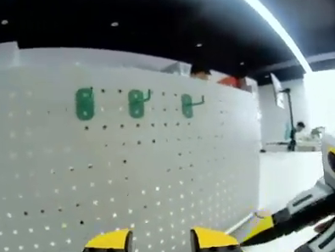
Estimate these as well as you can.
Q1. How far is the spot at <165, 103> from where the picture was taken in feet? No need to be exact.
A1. 1

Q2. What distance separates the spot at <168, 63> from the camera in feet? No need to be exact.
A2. 11

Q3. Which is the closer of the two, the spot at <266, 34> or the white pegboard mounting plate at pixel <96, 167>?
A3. white pegboard mounting plate at pixel <96, 167>

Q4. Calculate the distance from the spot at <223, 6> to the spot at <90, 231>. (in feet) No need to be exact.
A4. 9

